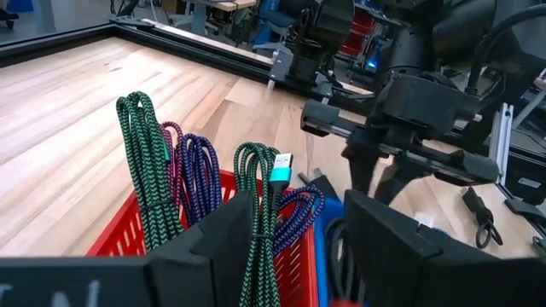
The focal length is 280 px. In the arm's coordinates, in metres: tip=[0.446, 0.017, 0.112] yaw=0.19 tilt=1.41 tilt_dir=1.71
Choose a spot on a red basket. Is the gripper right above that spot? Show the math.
Red basket: at (120, 241)
Where the gripper would land: (261, 293)
Gap right in the image ≈ -0.079 m
Gap up in the image ≈ 0.020 m
Image right, in the arm's axes = (cos(yaw), sin(yaw)) = (cos(0.19), sin(0.19)) = (0.982, 0.189)
Image up, in the arm's axes = (-sin(yaw), cos(yaw)) = (-0.189, 0.982)
Move = gap right · image right + gap up · image up = -0.079 · (0.982, 0.189) + 0.020 · (-0.189, 0.982) = (-0.081, 0.005) m
Goal = tip + move = (0.446, 0.017) + (-0.081, 0.005) = (0.365, 0.022) m
Length of the move = √((-0.081)² + 0.005²) = 0.081 m
Lined up (within 0.02 m)? 0.081 ≥ 0.02, so no
